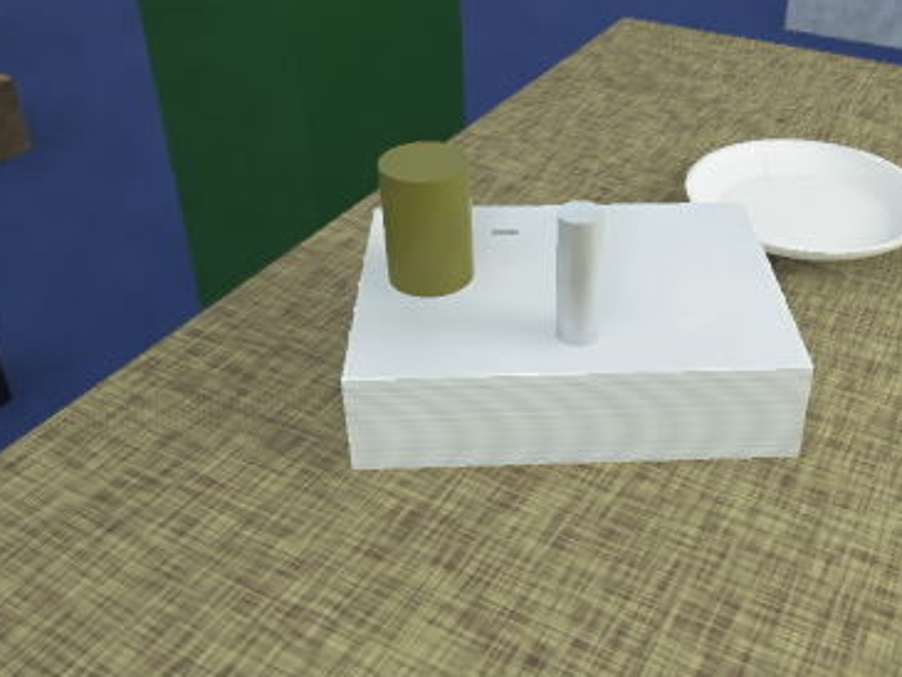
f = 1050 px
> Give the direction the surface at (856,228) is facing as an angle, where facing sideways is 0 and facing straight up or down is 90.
90 deg
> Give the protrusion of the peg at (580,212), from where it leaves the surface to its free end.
6 cm
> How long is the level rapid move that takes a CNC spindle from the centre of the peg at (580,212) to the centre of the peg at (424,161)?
8 cm
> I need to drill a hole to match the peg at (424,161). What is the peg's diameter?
4 cm
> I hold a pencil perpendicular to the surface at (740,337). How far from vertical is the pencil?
0 deg
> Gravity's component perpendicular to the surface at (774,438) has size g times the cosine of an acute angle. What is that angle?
90 deg
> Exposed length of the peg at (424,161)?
6 cm
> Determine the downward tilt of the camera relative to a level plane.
36 deg
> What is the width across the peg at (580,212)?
2 cm
